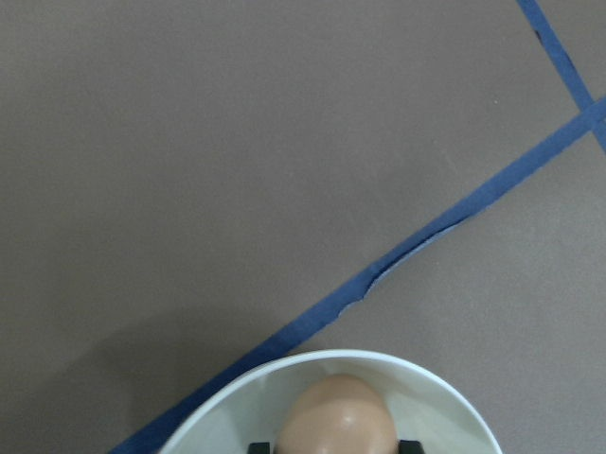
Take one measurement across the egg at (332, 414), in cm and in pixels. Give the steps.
Physical size: about 3.8 cm
Edges: (289, 414), (391, 414)
Size in pixels = 391 - 289 = 102 px
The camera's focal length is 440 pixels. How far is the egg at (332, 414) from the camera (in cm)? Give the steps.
Distance = focal length * physical size / size in pixels = 440 * 3.8 / 102 = 16.4 cm
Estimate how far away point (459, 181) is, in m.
0.196
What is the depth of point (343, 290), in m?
0.181
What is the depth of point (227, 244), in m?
0.172
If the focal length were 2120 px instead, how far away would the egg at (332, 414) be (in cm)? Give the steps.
Distance = focal length * physical size / size in pixels = 2120 * 3.8 / 102 = 79.0 cm
